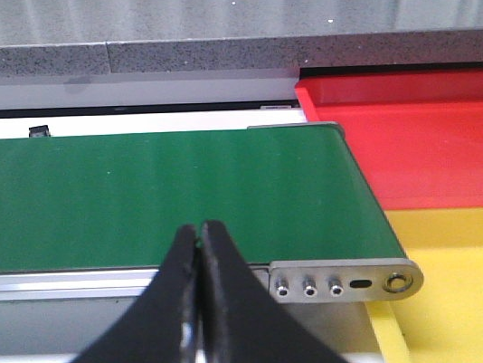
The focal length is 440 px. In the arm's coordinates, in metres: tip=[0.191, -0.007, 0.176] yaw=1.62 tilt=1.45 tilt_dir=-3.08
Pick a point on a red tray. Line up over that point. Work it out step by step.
Red tray: at (416, 126)
Spot straight below the gripper: below the image
Gap right in the image ≈ 0.217 m
Gap up in the image ≈ 0.350 m
Image right, in the arm's axes = (cos(yaw), sin(yaw)) = (cos(1.62), sin(1.62)) = (-0.049, 0.999)
Image up, in the arm's axes = (-sin(yaw), cos(yaw)) = (-0.999, -0.049)
Move = gap right * image right + gap up * image up = 0.217 * (-0.049, 0.999) + 0.350 * (-0.999, -0.049) = (-0.360, 0.200) m
Target = tip + move = (0.191, -0.007) + (-0.360, 0.200) = (-0.169, 0.193) m
Distance to move = sqrt((-0.360)^2 + 0.200^2) = 0.412 m
Lined up to begin with (within 0.02 m)? 0.412 >= 0.02, so no
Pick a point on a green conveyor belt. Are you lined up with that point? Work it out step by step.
Green conveyor belt: at (79, 201)
Spot straight below the gripper: below the image
Gap right in the image ≈ -0.092 m
Gap up in the image ≈ 0.156 m
Image right, in the arm's axes = (cos(yaw), sin(yaw)) = (cos(1.62), sin(1.62)) = (-0.049, 0.999)
Image up, in the arm's axes = (-sin(yaw), cos(yaw)) = (-0.999, -0.049)
Move = gap right * image right + gap up * image up = -0.092 * (-0.049, 0.999) + 0.156 * (-0.999, -0.049) = (-0.151, -0.100) m
Target = tip + move = (0.191, -0.007) + (-0.151, -0.100) = (0.040, -0.107) m
Distance to move = sqrt((-0.151)^2 + (-0.100)^2) = 0.181 m
Lined up (within 0.02 m)? 0.181 >= 0.02, so no
